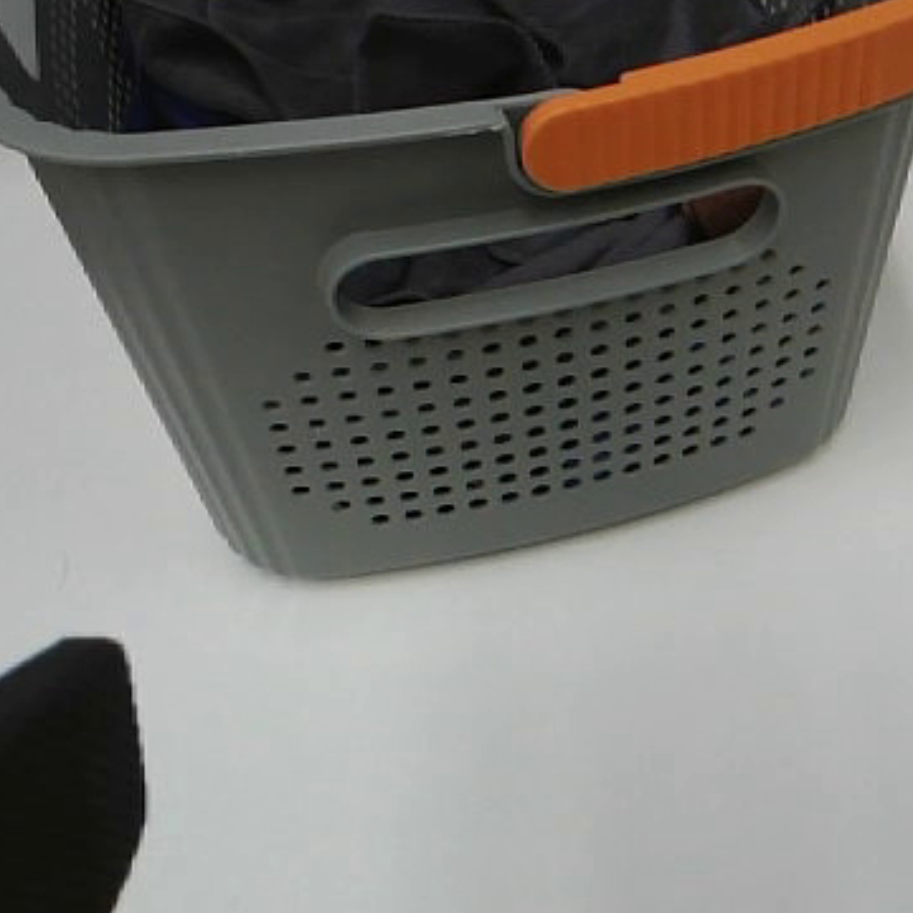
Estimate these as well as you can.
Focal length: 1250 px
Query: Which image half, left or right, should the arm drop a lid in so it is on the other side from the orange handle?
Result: left
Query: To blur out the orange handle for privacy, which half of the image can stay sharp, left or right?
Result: left
